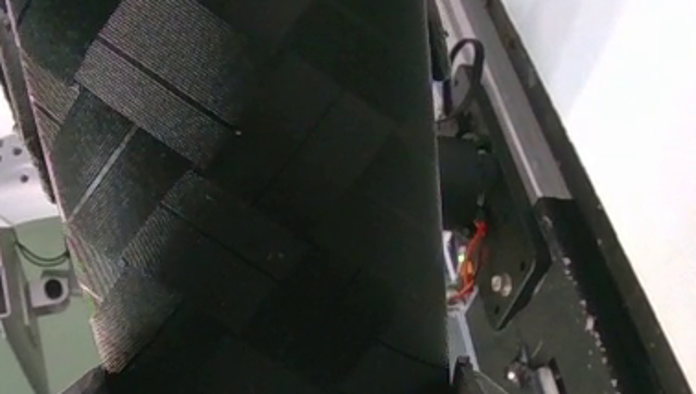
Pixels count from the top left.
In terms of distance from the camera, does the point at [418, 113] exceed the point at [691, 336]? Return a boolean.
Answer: False
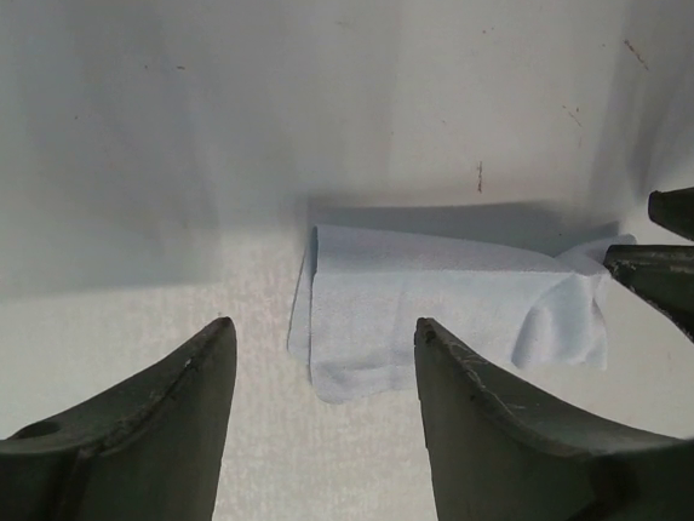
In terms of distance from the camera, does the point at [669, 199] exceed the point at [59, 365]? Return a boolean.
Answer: True
